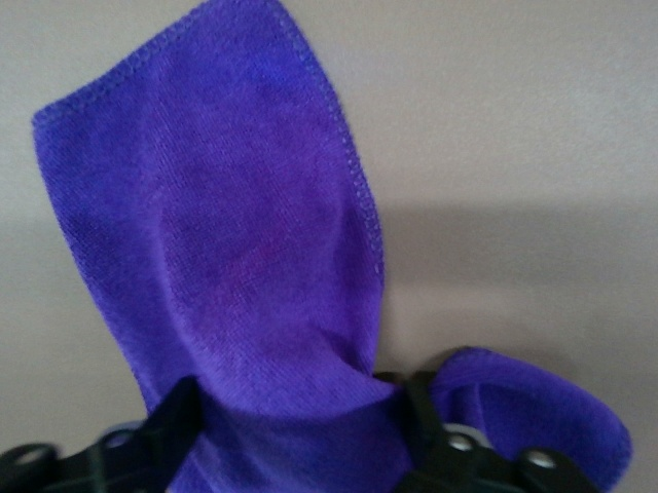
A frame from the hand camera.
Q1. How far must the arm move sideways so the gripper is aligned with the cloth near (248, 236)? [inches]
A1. It comes to 0.7 in to the left.

